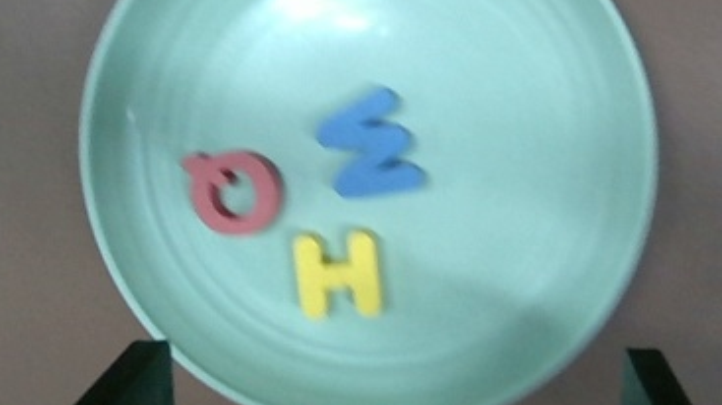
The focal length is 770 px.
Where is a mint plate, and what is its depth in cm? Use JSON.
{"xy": [577, 40], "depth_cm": 27.0}
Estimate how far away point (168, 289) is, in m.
0.28
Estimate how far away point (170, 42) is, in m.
0.28
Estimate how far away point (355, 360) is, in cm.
28.6
